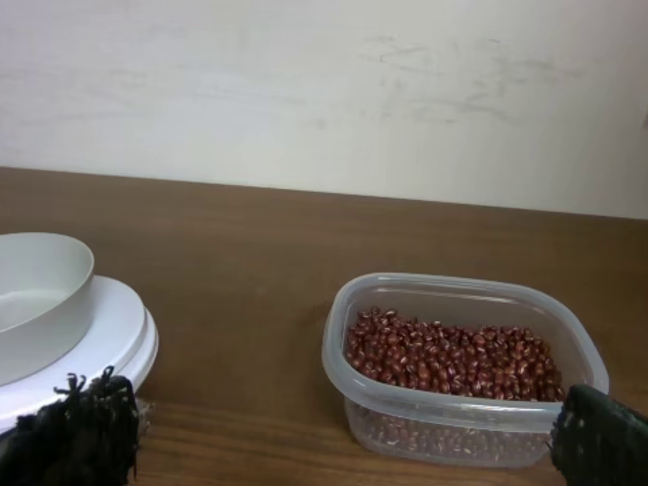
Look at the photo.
Relative to my fingers, the white bowl at (x=7, y=282) is on my left.
For the fingertips to be even with the white bowl at (x=7, y=282), the arm must advance 7.9in.
